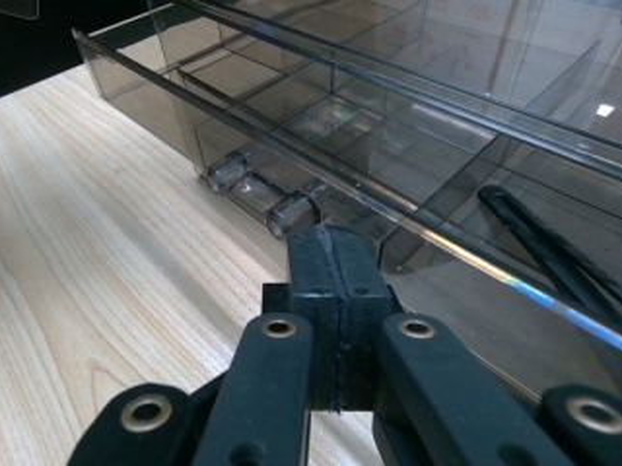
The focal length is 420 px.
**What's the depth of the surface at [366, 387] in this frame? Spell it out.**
Eight centimetres

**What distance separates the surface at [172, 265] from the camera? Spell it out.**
Twenty-one centimetres

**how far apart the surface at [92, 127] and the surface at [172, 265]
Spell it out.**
Fifteen centimetres

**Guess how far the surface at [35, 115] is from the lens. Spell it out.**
Thirty-one centimetres

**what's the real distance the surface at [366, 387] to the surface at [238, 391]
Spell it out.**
Three centimetres

